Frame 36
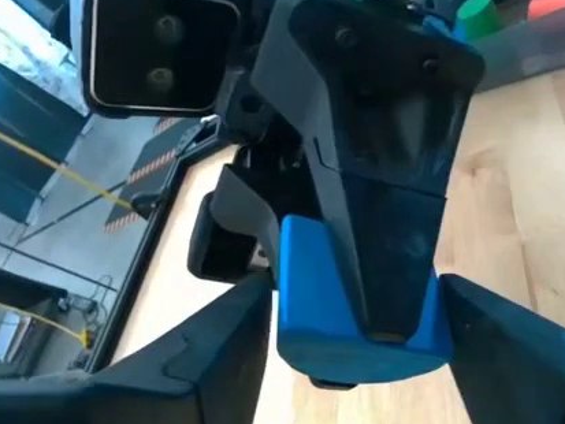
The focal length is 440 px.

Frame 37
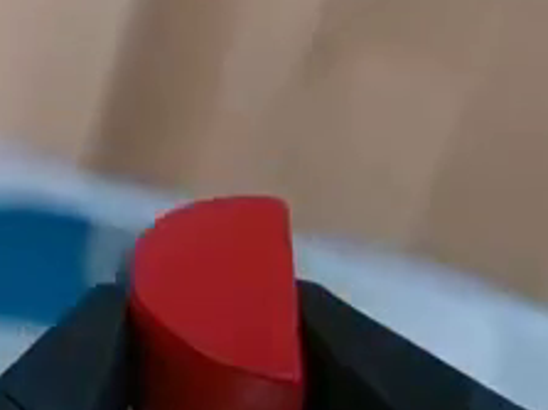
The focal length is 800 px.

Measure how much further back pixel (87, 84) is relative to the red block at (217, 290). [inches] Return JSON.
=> {"answer_in": 3.9}
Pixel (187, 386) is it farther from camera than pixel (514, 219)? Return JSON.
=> {"answer": false}
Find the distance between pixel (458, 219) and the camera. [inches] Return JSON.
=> {"answer_in": 9.4}
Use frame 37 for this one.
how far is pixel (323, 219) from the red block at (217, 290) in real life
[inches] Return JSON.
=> {"answer_in": 5.2}
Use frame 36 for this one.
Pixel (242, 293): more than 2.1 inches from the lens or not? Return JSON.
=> {"answer": true}
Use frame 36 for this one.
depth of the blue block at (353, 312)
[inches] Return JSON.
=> {"answer_in": 3.5}
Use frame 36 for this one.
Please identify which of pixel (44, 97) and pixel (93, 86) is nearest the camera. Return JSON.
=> {"answer": "pixel (93, 86)"}
